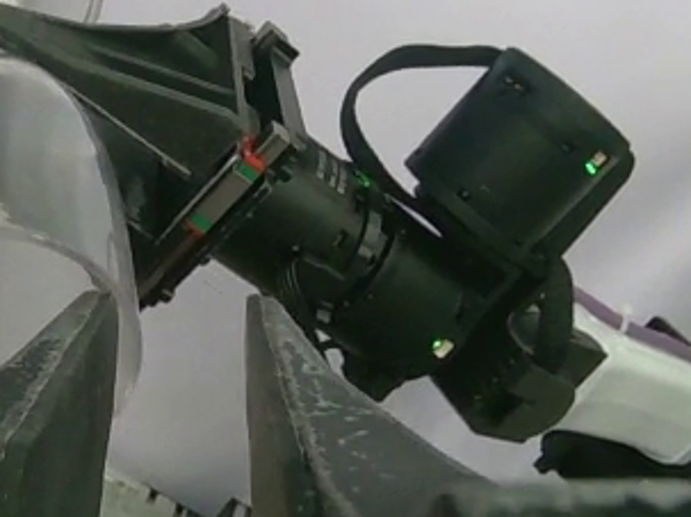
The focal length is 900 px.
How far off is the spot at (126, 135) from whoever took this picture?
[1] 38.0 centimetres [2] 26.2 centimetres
2
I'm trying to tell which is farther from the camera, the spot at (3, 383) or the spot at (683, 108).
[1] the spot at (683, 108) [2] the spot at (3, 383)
1
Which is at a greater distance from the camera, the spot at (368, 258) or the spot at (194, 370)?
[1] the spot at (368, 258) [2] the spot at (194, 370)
2
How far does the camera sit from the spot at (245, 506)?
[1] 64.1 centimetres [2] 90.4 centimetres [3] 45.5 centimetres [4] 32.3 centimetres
2
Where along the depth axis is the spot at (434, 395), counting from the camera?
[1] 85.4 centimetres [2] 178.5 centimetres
1
